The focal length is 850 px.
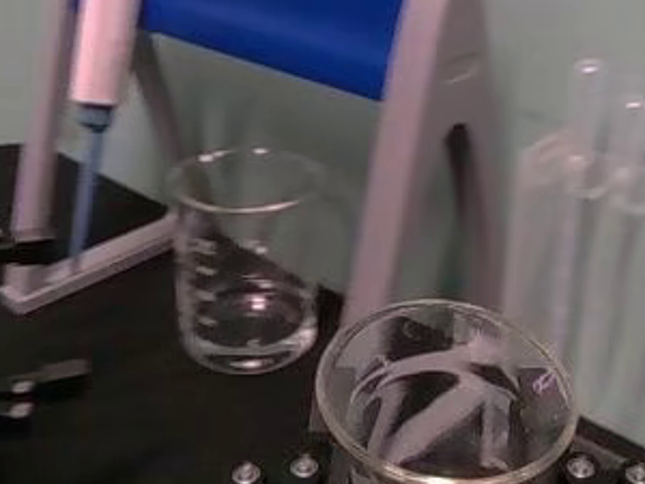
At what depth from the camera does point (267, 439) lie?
0.491 m

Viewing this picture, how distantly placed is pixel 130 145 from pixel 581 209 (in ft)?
1.419

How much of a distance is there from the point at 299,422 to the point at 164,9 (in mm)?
249

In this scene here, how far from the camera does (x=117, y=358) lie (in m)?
0.554

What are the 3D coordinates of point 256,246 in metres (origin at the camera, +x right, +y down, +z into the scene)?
(-0.037, 0.001, 0.501)

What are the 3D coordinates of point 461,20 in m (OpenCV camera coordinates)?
(0.062, -0.099, 0.369)

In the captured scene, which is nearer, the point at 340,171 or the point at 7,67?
the point at 340,171

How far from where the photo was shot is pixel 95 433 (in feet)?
1.625

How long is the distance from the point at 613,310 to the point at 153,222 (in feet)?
1.297

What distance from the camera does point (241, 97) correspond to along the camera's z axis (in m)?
0.630

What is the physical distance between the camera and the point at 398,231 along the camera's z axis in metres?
0.388

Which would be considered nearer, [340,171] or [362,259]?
[362,259]

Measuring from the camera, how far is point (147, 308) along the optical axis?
60.2 centimetres

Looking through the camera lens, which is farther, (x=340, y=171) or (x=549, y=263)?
(x=340, y=171)

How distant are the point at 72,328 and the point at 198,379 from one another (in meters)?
0.102

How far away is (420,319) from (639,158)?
0.243 metres

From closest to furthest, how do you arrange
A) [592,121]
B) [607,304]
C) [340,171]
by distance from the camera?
[592,121], [607,304], [340,171]

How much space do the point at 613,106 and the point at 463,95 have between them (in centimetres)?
6.9

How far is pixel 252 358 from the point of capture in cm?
53.8

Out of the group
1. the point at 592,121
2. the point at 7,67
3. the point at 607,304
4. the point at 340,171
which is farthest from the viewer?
the point at 7,67

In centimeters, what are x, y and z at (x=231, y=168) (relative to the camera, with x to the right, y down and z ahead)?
(-5.8, -4.8, 55.6)

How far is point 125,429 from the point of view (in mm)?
497

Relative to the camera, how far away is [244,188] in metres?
0.557
